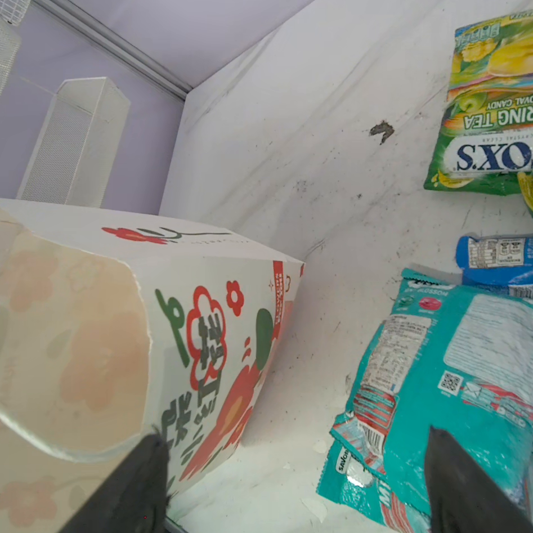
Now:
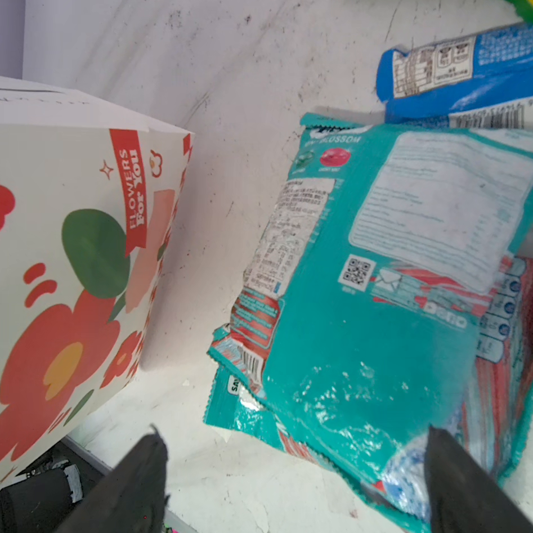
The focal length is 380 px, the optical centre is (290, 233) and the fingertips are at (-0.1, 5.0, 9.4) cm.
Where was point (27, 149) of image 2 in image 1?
[248, 272]
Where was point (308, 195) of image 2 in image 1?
[412, 327]
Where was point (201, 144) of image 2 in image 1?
[314, 275]
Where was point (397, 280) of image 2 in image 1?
[478, 390]
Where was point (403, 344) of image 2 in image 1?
[483, 433]
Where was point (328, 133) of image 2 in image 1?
[423, 285]
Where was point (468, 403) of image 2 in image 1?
[529, 486]
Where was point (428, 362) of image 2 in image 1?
[501, 447]
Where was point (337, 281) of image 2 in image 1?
[437, 387]
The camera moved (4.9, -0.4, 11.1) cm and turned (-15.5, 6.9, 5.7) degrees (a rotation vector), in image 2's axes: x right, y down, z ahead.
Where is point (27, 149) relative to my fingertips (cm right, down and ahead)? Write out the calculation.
Match in image 1: (248, 272)
Lens distortion: small
Corrected for the turn = (248, 272) rotated by (15.5, -6.9, -5.7) degrees = (199, 175)
Parallax in x = 199 - 27 = 172 px
Pixels from centre = 199 - 290 = -91 px
Depth = (focal length * move right - pixels from centre * move ahead) / parallax = (380 * 4.9 - (-91) * 11.1) / 172 = (1862 - (-1010.1)) / 172 = 2872.1 / 172 = 16.7 cm
Right of the camera ≈ -11.6 cm
Down from the camera ≈ -3.4 cm
Offset = (right, down, depth) - fingertips = (-11.6, -3.4, 16.7) - (-0.1, 5.0, 9.4) = (-11.5, -8.4, 7.3) cm
Is that point where the fingertips would close? no
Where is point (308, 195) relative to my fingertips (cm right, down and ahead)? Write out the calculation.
Match in image 1: (412, 327)
Lens distortion: small
Corrected for the turn = (412, 327) rotated by (15.5, -6.9, -5.7) degrees = (364, 212)
Parallax in x = 364 - 308 = 56 px
Pixels from centre = 364 - 290 = 74 px
Depth = (focal length * move right - pixels from centre * move ahead) / parallax = (380 * 4.9 - 74 * 11.1) / 56 = (1862 - 821.4) / 56 = 1040.6 / 56 = 18.6 cm
Right of the camera ≈ 0.9 cm
Down from the camera ≈ -1.7 cm
Offset = (right, down, depth) - fingertips = (0.9, -1.7, 18.6) - (-0.1, 5.0, 9.4) = (1.0, -6.7, 9.2) cm
Is that point where the fingertips would close? no
